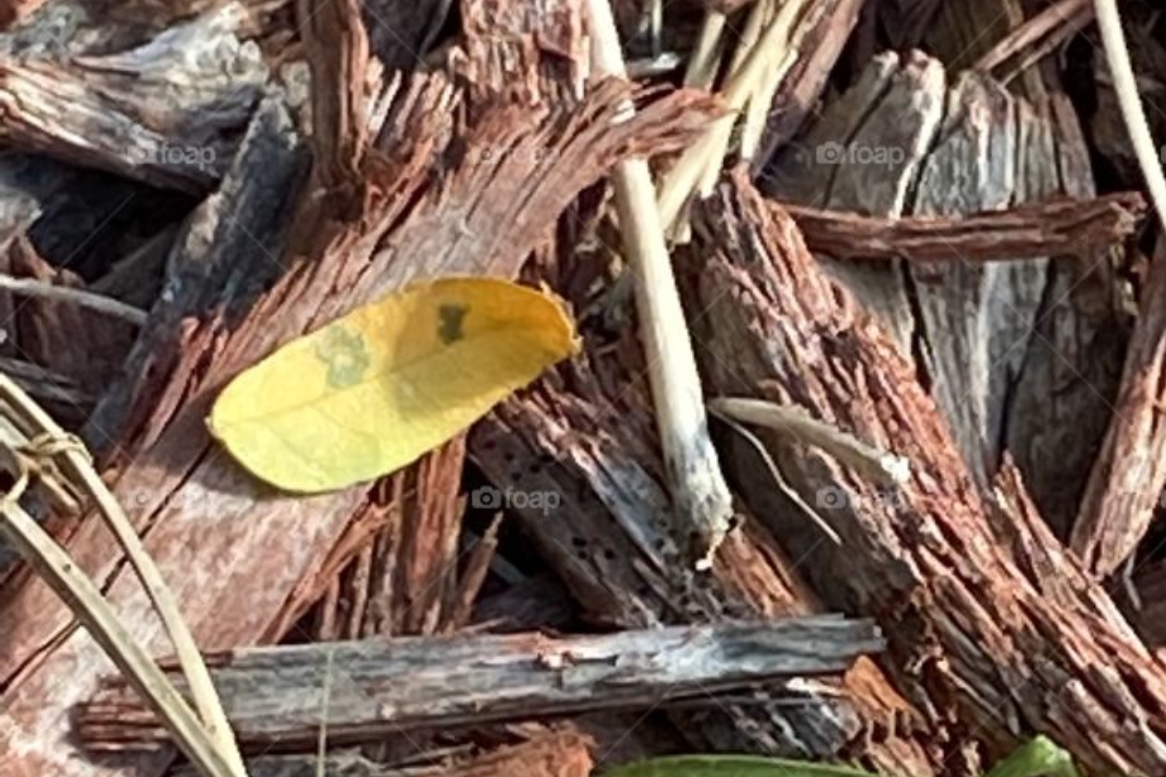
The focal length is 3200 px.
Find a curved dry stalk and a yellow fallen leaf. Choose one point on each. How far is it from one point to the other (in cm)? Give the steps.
Curved dry stalk: pixel (636, 197), depth: about 17.2 cm
Yellow fallen leaf: pixel (388, 381), depth: about 16.3 cm
Difference across the image: about 1.6 cm
Depth difference = 17.2 - 16.3 = 0.9 cm
Total distance = sqrt(difference across the image^2 + depth difference^2) = sqrt(1.6^2 + 0.9^2) = 1.8 cm
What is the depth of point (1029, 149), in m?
0.186
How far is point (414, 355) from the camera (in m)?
0.163
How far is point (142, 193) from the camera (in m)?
0.178
